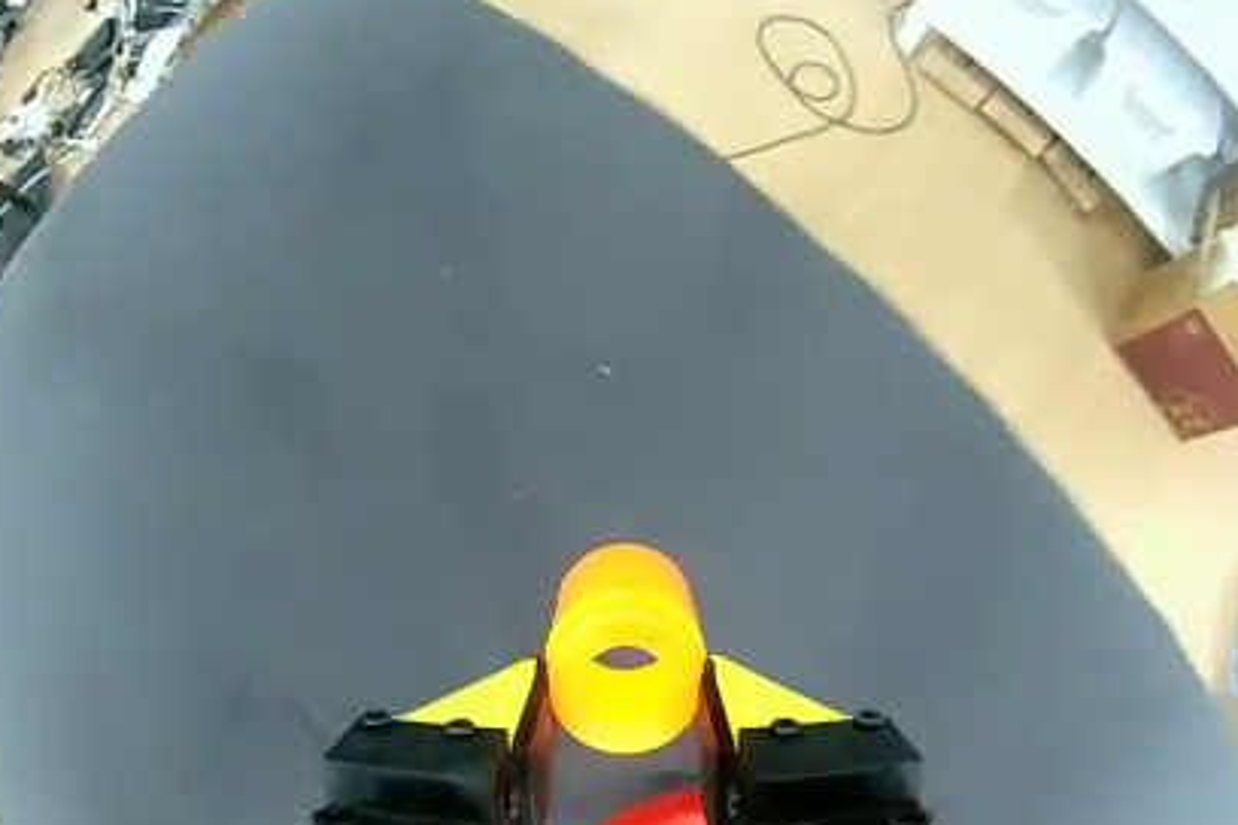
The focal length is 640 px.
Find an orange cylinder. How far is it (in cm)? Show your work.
Location: (611, 683)
Edge pixels: (551, 633), (702, 665)
Apparent size = √((702 - 551)² + (665 - 633)²) = 154 px
Actual size ≈ 3.1 cm
Depth = focal length × actual size / apparent size = 640 × 3.1 / 154 = 12.9 cm
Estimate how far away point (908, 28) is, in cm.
117.4
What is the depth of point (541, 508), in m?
0.275
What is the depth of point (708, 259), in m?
0.299
